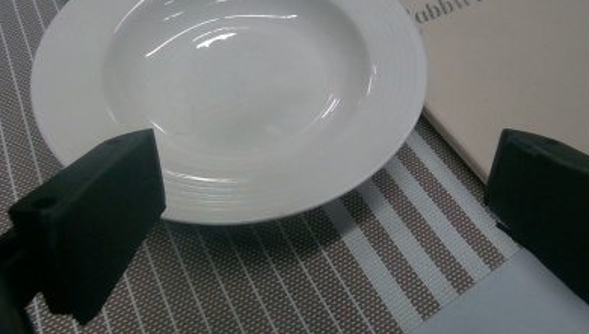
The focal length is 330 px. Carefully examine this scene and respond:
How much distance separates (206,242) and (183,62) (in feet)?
0.39

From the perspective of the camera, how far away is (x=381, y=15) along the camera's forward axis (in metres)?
0.21

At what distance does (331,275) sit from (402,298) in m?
0.04

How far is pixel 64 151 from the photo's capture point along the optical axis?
153 millimetres

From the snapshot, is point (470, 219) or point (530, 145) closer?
point (530, 145)

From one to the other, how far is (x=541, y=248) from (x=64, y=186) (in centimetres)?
10.0

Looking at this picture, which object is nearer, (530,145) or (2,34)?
(530,145)

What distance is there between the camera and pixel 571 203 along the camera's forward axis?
6.5 centimetres

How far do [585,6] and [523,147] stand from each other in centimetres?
29.1

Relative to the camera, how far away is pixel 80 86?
0.575ft

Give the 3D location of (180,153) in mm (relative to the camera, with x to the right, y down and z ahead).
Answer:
(-62, -7, 182)

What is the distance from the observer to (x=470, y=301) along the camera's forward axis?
15.6 cm

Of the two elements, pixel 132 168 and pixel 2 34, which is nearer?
pixel 132 168

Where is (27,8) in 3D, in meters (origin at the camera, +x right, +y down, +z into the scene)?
(-0.198, -0.118, 0.250)

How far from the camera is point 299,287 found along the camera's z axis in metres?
0.16

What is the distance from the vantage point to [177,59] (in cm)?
21.5

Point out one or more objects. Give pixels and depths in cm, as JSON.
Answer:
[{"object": "white deep plate", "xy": [225, 95], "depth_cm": 20.4}, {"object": "striped brown placemat", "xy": [286, 284], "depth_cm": 15.7}, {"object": "beige tray", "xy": [527, 58], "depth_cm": 23.3}]

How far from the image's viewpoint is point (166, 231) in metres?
0.17
